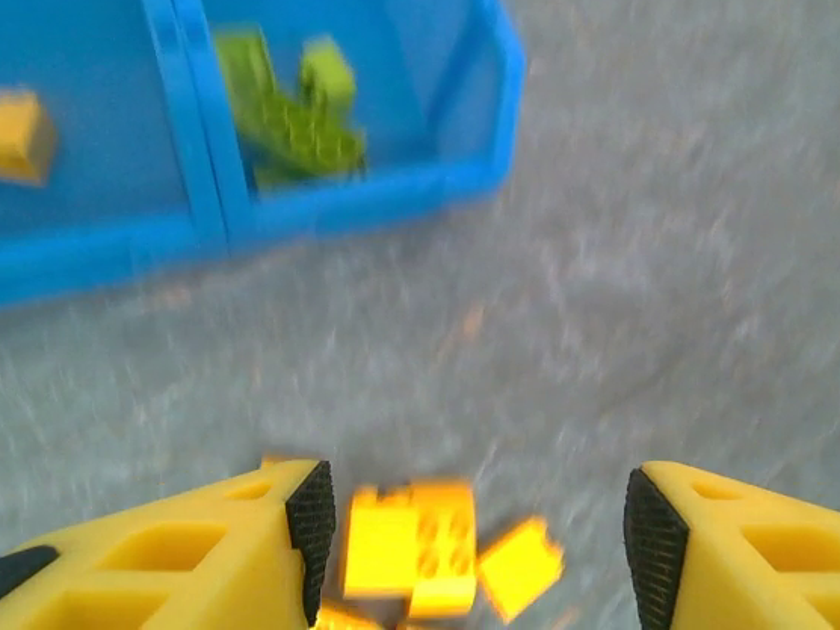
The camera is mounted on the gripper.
Does the width of the green lego near 325,77 exceed 2 centimeters? Reply YES or NO.
YES
What's the camera's distance to the green lego near 325,77? Roughly is fine.
34 centimeters
